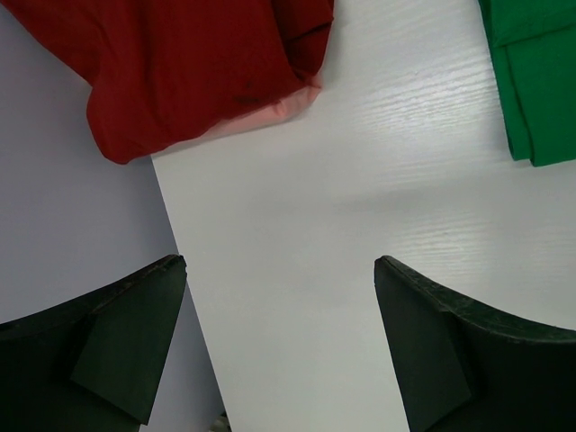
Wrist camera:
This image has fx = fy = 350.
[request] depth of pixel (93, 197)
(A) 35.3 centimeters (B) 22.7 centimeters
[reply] A
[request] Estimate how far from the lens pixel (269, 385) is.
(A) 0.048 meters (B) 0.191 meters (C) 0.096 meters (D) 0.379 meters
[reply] D
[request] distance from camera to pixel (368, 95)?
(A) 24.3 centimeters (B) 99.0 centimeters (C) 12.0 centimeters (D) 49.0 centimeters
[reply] A
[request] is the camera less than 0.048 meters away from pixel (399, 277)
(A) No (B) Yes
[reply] A
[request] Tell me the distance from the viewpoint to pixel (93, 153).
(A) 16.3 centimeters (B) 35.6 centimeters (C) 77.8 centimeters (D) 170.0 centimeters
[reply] B
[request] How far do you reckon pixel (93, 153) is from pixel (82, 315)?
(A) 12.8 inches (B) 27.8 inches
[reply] A
